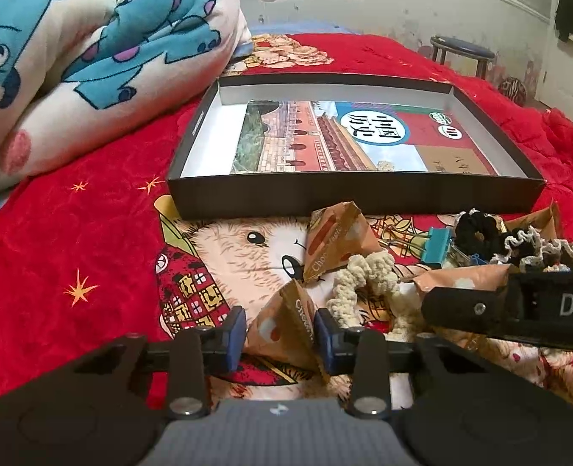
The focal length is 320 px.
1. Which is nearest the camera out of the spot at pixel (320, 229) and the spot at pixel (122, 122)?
The spot at pixel (320, 229)
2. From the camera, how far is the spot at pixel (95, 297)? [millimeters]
Roughly 178 millimeters
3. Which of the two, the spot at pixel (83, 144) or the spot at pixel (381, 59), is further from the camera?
The spot at pixel (381, 59)
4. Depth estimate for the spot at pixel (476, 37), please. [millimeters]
Roughly 1403 millimeters
